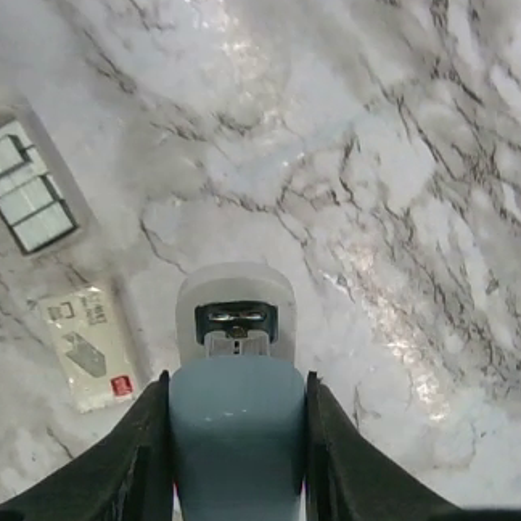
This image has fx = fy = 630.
The estimated width of the small white printed card is 0.031 m.
As for the stapler and the staples, the farther away is the staples.
The z-distance from the camera to the small white printed card is 0.272 m.
